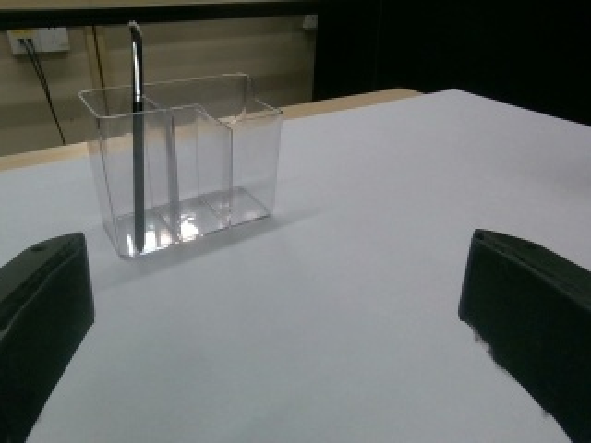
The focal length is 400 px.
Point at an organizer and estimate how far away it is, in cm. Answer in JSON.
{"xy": [215, 157], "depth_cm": 27.0}
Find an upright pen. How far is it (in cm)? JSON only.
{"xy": [139, 139], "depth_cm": 23.7}
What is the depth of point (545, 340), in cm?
7.0
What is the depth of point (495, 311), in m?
0.081
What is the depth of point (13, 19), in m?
0.895
